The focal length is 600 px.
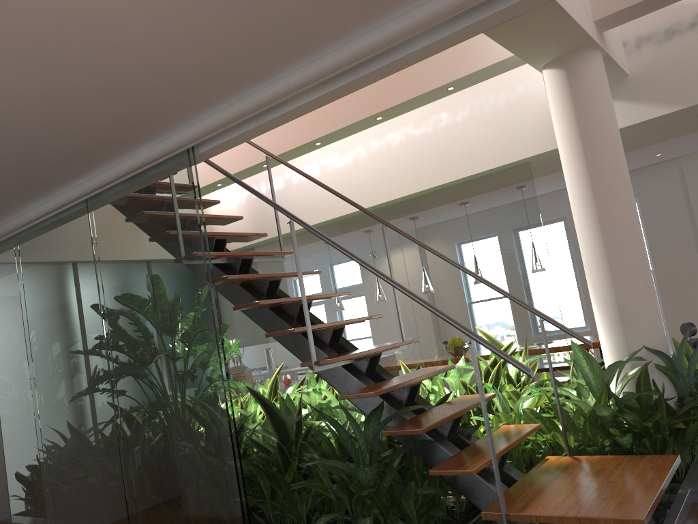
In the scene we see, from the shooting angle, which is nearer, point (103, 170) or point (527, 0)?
point (527, 0)

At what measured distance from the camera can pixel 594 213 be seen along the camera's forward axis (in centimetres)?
325

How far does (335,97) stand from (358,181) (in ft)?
8.59

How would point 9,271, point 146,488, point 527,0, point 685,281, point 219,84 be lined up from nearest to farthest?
point 527,0
point 219,84
point 146,488
point 9,271
point 685,281

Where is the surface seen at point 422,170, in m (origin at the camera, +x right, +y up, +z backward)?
(0.58, 0.73, -4.80)

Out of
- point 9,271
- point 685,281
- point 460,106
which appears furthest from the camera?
point 685,281

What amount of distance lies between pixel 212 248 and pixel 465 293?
6.82 feet

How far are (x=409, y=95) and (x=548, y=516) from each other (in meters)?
2.72

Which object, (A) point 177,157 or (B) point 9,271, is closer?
(A) point 177,157

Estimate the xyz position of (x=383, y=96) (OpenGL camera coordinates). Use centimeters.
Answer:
(23, 112, -410)

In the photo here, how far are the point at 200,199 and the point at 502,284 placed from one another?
2.55 metres

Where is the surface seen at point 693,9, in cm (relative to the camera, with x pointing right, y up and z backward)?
(209, 153, -366)

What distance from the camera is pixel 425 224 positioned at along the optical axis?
16.3 feet

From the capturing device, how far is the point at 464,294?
477 centimetres

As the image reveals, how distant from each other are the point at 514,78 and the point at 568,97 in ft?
3.63

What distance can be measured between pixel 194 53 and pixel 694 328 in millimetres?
3765

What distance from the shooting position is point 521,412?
11.3ft

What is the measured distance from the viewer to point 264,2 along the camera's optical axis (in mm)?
1877

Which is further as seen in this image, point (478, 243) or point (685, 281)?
point (685, 281)

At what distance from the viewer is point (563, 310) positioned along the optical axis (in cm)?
893

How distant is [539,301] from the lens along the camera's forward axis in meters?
4.41

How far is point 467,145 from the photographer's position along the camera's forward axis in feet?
15.0

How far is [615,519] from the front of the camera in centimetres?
203
